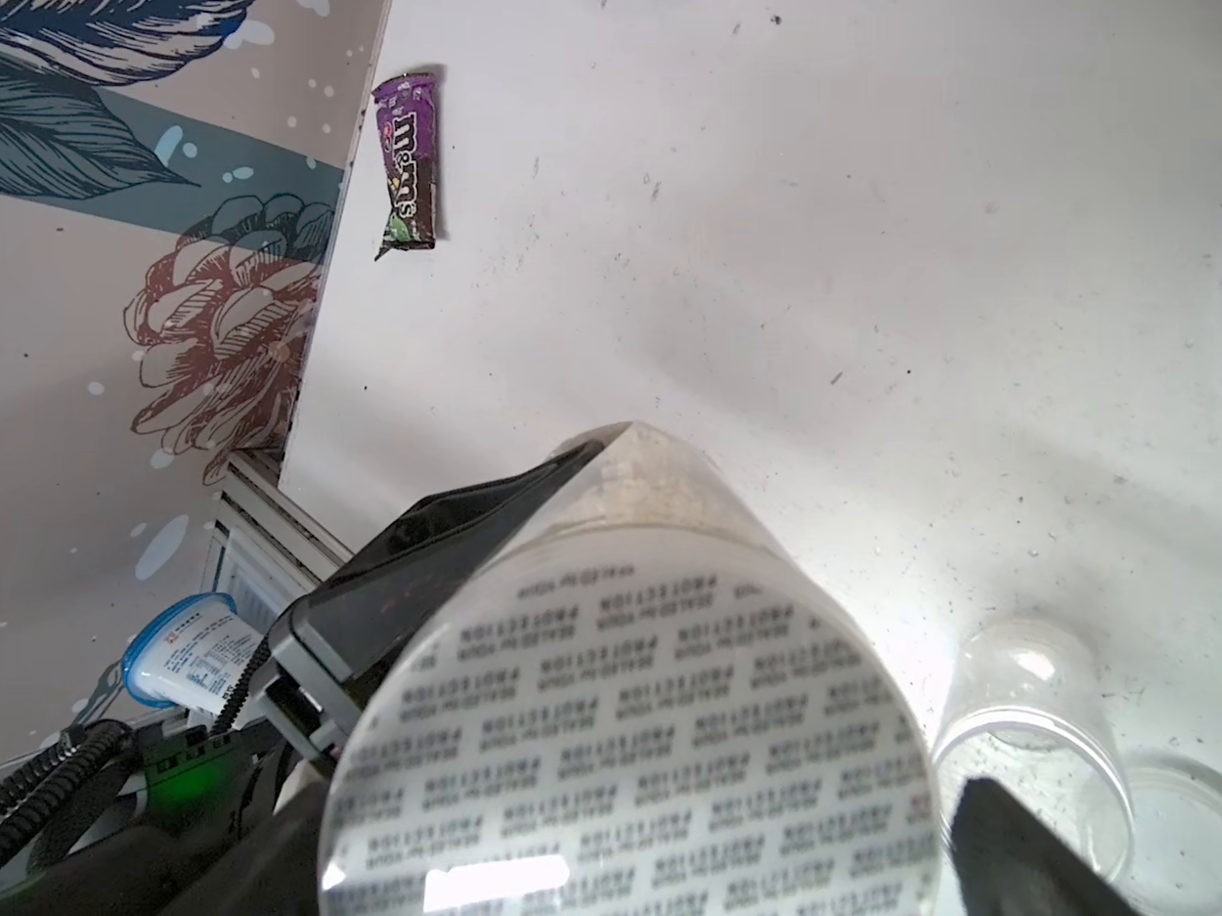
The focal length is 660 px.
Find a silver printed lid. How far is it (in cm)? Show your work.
Position in the image: (630, 834)
Edges: (333, 780), (930, 780)
Span in pixels = 930 − 333 = 597 px
Physical span ≈ 7.8 cm
Distance from the camera = focal length × physical span ÷ span in pixels = 660 × 7.8 ÷ 597 = 8.6 cm
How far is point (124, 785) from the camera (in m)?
0.24
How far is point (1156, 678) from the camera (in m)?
0.30
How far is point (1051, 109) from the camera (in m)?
0.31
